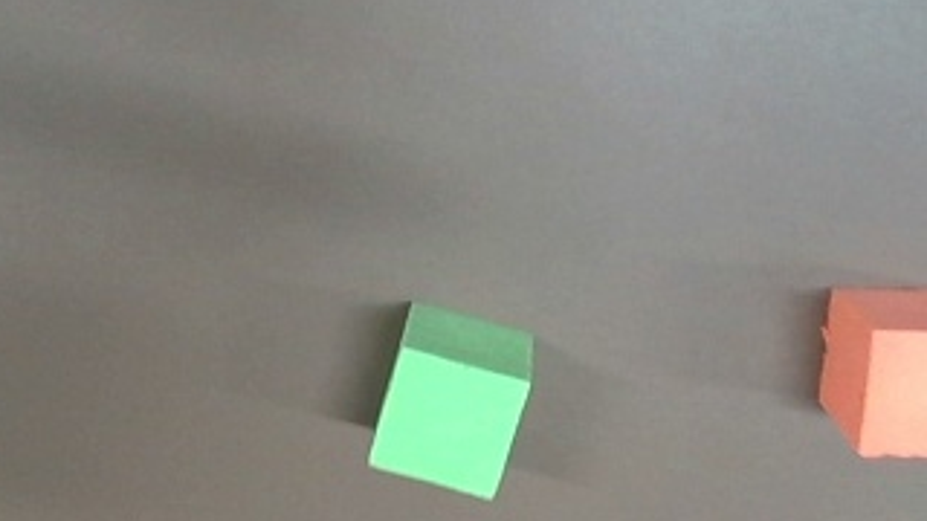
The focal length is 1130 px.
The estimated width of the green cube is 5.8 centimeters.
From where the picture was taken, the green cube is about 48.9 centimeters away.
